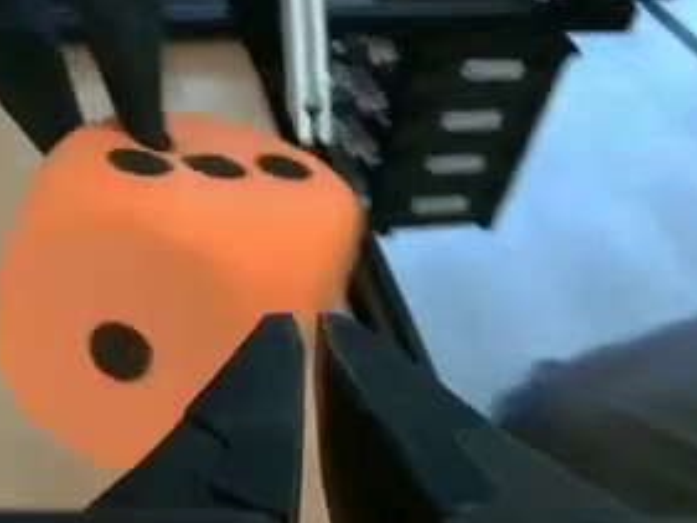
Comparing how far the spot at pixel (683, 73) and the spot at pixel (271, 397) are from the camera, the farther is the spot at pixel (683, 73).
The distance between the lens and the spot at pixel (613, 145) is 192.3 centimeters.
From where the picture was taken, the spot at pixel (432, 506) is about 6.4 centimeters away.
The z-distance from the camera to the spot at pixel (23, 442) is 30.5 centimeters.
